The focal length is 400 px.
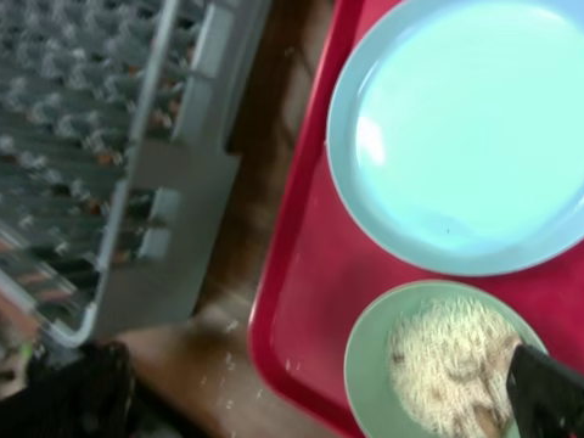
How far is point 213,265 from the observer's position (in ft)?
1.186

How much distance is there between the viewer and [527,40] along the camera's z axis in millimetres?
225

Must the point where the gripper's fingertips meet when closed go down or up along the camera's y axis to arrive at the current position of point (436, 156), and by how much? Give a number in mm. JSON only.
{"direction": "up", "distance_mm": 77}

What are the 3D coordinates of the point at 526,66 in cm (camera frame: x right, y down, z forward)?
(14.3, -9.3, 22.9)

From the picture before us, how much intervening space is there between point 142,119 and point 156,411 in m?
0.268

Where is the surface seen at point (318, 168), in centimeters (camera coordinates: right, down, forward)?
(2.1, -4.0, 30.9)

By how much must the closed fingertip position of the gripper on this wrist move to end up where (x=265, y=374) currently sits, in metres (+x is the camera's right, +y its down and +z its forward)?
(-0.027, 0.091, 0.226)

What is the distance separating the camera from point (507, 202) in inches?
9.44

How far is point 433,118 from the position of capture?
0.846ft

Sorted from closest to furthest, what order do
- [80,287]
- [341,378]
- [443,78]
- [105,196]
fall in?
[443,78]
[341,378]
[80,287]
[105,196]

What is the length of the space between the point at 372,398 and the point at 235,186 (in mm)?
201

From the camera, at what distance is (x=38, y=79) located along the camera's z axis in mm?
424

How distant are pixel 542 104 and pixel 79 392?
266 mm

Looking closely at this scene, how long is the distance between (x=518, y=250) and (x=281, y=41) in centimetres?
24.0

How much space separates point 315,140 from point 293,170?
29 mm

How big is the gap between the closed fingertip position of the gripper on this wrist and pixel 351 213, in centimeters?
18.4

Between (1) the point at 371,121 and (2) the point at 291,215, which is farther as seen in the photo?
(2) the point at 291,215

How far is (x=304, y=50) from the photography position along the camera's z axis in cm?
31.6

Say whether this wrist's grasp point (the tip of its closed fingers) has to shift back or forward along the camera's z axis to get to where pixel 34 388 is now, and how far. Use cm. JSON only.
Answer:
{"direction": "back", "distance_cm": 2.3}

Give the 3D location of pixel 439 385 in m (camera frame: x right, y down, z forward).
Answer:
(0.096, 0.107, 0.248)

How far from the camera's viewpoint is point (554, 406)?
0.241ft

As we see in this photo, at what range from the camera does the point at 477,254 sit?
246mm

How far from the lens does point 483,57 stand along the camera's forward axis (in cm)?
23.9

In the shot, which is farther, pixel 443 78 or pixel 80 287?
pixel 80 287

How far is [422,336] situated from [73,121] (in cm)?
39.6

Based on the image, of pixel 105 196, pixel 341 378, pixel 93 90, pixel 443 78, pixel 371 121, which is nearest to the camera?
pixel 443 78

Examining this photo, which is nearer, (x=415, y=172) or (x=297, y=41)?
(x=415, y=172)
